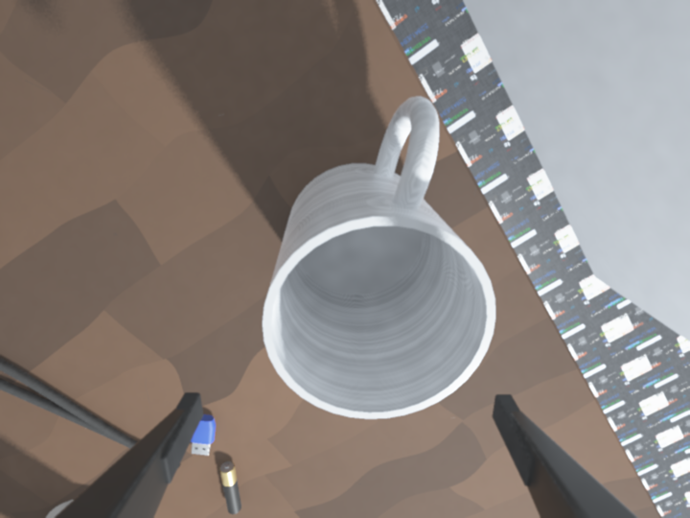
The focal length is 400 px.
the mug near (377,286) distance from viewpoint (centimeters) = 24.4
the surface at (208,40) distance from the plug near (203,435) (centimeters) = 24.5
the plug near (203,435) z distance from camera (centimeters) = 27.8
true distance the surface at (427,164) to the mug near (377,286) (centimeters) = 12.1
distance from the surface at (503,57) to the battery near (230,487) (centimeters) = 80.0
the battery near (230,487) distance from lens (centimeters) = 29.5
